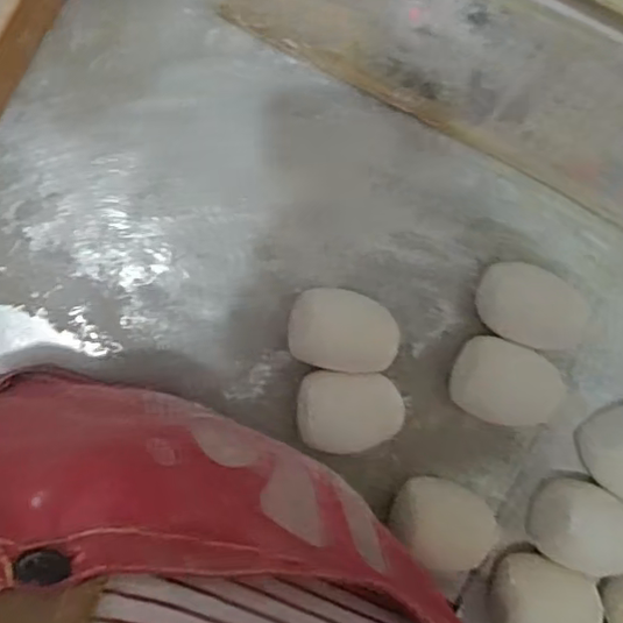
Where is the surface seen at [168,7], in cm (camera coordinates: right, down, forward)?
(-10.1, -21.4, 45.5)

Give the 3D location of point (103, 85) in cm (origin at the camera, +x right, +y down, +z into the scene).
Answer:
(-14.6, -15.8, 45.0)

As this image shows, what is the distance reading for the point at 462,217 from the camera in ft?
1.67

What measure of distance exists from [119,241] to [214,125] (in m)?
0.10

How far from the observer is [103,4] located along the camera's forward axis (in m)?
0.45

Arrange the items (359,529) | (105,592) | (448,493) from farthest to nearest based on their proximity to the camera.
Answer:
(448,493) → (359,529) → (105,592)

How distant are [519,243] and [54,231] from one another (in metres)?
0.32

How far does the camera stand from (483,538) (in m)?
0.49

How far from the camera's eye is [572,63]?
0.45 m

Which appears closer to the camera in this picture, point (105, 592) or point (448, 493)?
point (105, 592)

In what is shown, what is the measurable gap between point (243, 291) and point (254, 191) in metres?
0.07

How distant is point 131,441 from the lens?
0.33 m

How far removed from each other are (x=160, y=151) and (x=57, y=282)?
0.378ft

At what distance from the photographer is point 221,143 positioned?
464mm

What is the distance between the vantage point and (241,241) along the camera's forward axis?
47.3 cm

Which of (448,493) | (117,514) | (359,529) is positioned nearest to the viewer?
(117,514)

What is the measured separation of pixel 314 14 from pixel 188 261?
18.6 cm

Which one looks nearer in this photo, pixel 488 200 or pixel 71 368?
pixel 71 368

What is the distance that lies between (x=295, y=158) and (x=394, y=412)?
0.18 meters

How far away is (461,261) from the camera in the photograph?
1.667ft

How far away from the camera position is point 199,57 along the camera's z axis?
1.511ft

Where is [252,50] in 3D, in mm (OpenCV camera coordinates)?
(-43, -181, 463)

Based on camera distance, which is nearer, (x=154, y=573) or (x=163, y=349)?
(x=154, y=573)
